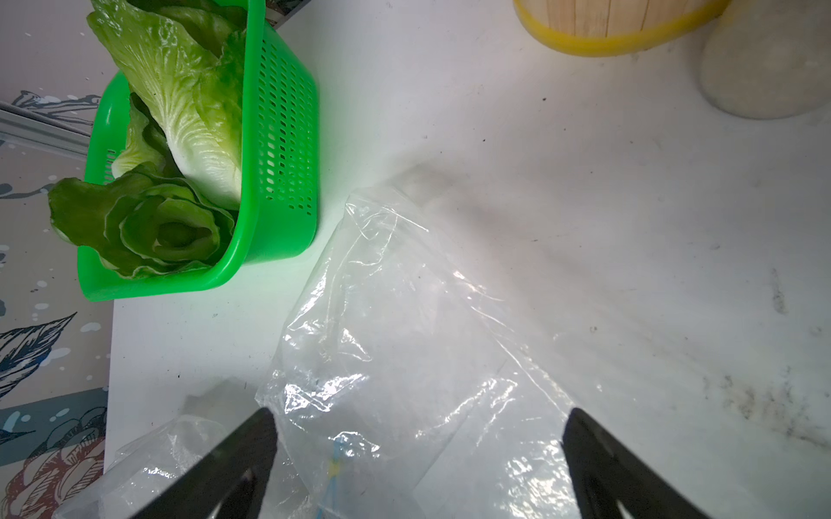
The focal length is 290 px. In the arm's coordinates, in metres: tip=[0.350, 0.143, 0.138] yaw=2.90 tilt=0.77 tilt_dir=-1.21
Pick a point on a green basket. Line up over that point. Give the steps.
Green basket: at (278, 157)
Spot straight below the gripper: (505, 359)
Gap right in the image ≈ -0.171 m
Gap up in the image ≈ 0.149 m
Image right, in the arm's axes = (cos(yaw), sin(yaw)) = (cos(2.90), sin(2.90)) = (-0.971, 0.239)
Image up, in the arm's axes = (-sin(yaw), cos(yaw)) = (-0.239, -0.971)
Move = gap right × image right + gap up × image up = -0.171 × (-0.971, 0.239) + 0.149 × (-0.239, -0.971) = (0.130, -0.186) m
New position = tip + move = (0.350, 0.143) + (0.130, -0.186) = (0.480, -0.043) m
Distance to move = √(0.130² + (-0.186)²) = 0.227 m
Lined up before moving (within 0.02 m)? 0.227 ≥ 0.02, so no
